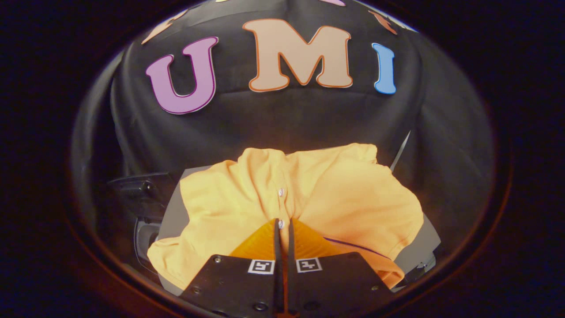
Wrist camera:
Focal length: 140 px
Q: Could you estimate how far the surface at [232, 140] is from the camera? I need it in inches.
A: ~19.2 inches.
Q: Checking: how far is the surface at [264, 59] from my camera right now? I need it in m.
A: ~0.304 metres.
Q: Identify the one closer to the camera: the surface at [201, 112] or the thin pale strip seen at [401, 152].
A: The surface at [201, 112].
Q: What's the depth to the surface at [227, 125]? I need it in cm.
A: ~44.4 centimetres.
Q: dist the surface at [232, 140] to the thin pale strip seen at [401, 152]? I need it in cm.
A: ~97.9 centimetres.
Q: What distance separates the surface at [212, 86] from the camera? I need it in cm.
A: ~33.5 centimetres.
